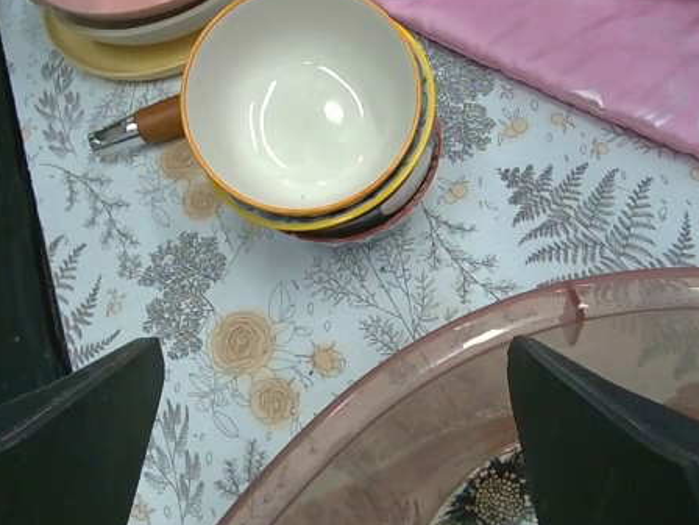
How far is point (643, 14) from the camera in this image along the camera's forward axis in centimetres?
40.0

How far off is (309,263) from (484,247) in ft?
0.350

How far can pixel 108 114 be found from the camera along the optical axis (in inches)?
17.98

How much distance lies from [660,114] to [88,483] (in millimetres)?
363

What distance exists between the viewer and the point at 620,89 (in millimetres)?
372

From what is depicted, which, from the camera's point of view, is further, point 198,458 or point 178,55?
point 178,55

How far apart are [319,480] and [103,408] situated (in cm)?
8.8

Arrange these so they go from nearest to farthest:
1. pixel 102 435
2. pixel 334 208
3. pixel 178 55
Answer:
pixel 102 435, pixel 334 208, pixel 178 55

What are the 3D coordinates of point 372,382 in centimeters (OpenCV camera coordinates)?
(0.7, 3.7, 19.0)

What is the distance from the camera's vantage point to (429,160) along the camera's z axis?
322mm

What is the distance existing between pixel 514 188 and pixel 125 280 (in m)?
0.256

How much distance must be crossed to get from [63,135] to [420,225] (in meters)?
0.280

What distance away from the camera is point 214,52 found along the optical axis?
29.1 centimetres

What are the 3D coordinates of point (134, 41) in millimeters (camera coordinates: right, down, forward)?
(-152, -156, 432)

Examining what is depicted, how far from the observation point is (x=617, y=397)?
0.103 m

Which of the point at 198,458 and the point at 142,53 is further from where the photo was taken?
the point at 142,53

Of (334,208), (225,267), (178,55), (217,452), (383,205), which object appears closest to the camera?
(334,208)

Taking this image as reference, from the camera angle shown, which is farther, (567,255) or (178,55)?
(178,55)

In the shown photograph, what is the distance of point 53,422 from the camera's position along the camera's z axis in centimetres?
9.2

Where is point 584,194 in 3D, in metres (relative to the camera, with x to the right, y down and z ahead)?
(0.141, -0.041, 0.371)

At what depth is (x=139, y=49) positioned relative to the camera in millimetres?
456

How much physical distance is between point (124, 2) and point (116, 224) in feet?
0.499

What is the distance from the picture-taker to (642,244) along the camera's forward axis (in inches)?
13.94
